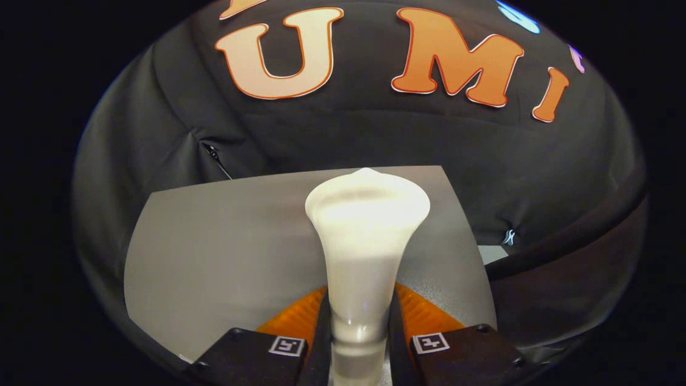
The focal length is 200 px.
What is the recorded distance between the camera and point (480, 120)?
465 mm

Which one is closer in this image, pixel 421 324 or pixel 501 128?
pixel 421 324

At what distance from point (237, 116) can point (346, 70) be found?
0.415 metres

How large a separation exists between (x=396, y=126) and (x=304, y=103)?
0.299m

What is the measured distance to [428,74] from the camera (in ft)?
1.320

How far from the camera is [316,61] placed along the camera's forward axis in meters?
0.419

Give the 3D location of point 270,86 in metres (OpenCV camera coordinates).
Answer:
(-0.232, -0.379, 0.487)

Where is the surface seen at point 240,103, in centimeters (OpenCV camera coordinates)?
(-36.0, -35.4, 53.8)

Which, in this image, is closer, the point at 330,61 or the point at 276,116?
the point at 330,61

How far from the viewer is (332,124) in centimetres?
60.3

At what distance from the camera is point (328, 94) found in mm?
514

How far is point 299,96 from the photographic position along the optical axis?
1.725 ft

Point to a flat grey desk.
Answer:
[208, 249]

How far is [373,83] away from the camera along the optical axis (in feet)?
1.525

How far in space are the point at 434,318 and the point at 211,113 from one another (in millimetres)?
815

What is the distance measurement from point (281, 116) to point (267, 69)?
20.4 centimetres

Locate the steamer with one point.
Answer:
(364, 255)

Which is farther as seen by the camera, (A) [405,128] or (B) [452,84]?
(A) [405,128]

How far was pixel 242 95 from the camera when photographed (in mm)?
514
